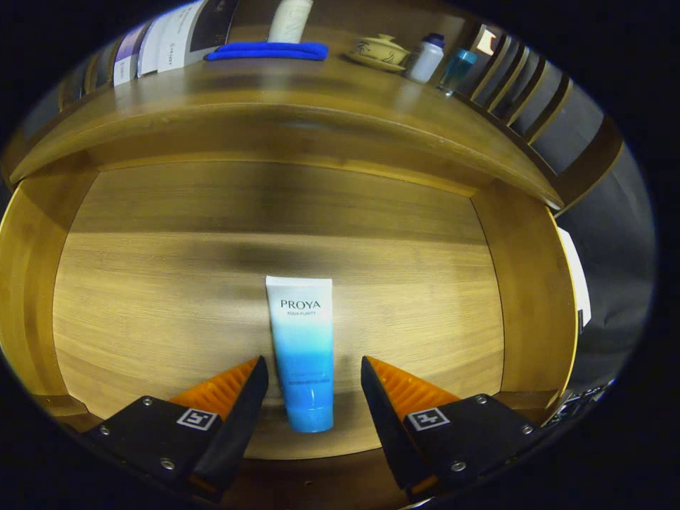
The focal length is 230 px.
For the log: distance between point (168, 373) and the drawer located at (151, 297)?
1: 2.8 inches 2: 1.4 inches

1: 2.8 inches

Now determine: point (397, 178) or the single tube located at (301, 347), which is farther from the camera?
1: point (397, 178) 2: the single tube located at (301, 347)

1: point (397, 178)

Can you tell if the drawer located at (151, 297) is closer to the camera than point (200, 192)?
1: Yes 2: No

1: Yes

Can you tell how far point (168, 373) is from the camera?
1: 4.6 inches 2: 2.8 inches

1: 4.6 inches

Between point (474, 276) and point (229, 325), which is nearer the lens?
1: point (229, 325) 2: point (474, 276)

1: point (229, 325)

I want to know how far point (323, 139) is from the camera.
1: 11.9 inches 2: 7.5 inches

2: 7.5 inches

